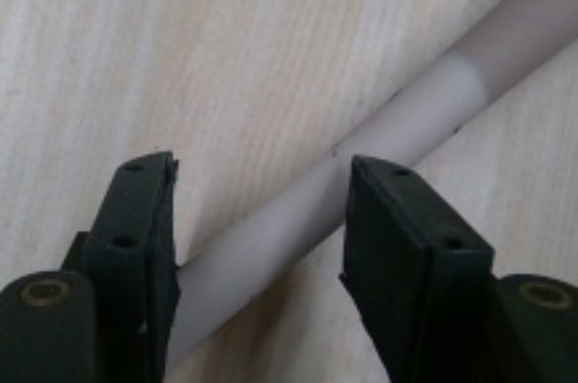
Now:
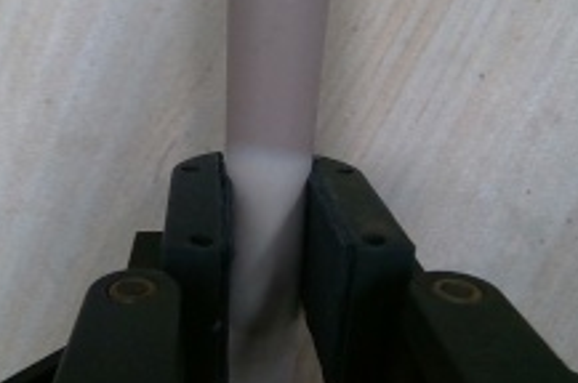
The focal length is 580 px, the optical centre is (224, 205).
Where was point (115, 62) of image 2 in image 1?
[127, 18]
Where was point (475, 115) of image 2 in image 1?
[421, 13]
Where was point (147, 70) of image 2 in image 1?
[156, 20]
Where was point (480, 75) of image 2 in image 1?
out of view
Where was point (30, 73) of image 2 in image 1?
[52, 38]
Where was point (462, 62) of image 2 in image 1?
out of view
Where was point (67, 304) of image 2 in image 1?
hidden
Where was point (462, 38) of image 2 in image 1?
out of view
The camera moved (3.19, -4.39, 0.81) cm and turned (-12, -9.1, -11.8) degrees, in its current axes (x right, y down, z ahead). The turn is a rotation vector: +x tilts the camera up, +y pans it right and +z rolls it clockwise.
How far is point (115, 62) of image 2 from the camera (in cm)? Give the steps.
Same point in image 1: (127, 18)
Lens distortion: small
Corrected for the turn = (127, 18) rotated by (12, 9.1, 11.8) degrees = (272, -133)
Shift in y = -133 - 62 = -195 px
Pixels from centre = -133 - 205 = -338 px
Depth = (focal length * move down - pixels from centre * move ahead) / shift = (580 * (-4.39) - (-338) * 0.81) / (-195) = (-2546.2 - (-273.78)) / (-195) = -2272.42 / (-195) = 11.7 cm
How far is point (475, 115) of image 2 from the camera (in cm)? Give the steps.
Same point in image 1: (421, 13)
Lens distortion: small
Corrected for the turn = (421, 13) rotated by (12, 9.1, 11.8) degrees = (612, -91)
Shift in y = -91 - 115 = -206 px
Pixels from centre = -91 - 205 = -296 px
Depth = (focal length * move down - pixels from centre * move ahead) / shift = (580 * (-4.39) - (-296) * 0.81) / (-206) = (-2546.2 - (-239.76)) / (-206) = -2306.44 / (-206) = 11.2 cm
